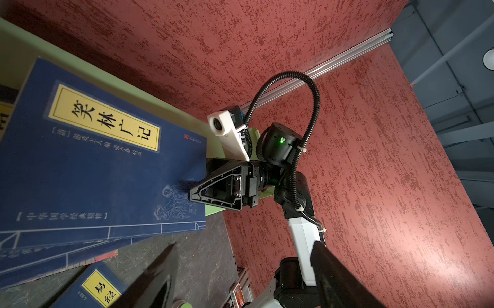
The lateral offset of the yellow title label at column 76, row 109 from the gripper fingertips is 15 cm left.
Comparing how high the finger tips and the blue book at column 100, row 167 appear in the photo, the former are lower.
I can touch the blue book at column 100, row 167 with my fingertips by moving 13 cm left, 1 cm up and 7 cm forward.
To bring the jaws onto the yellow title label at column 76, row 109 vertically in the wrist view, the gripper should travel 5 cm up.
